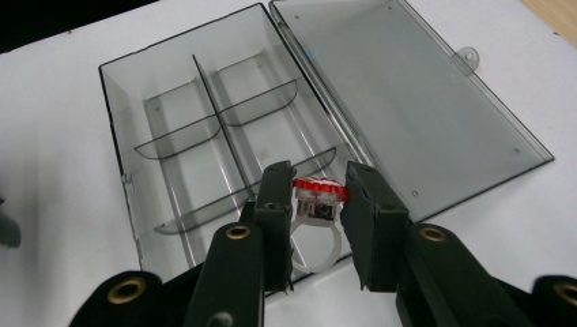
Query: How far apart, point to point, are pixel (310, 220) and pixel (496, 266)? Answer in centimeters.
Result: Around 14.7 centimeters, point to point.
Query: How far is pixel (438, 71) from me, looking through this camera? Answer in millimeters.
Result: 230 millimeters.
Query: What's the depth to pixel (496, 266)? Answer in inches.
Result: The camera is 6.8 inches from pixel (496, 266).
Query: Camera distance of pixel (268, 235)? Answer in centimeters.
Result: 7.3 centimeters, roughly.
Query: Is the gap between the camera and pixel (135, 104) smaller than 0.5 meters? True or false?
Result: true
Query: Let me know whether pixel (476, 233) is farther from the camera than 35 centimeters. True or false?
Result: false
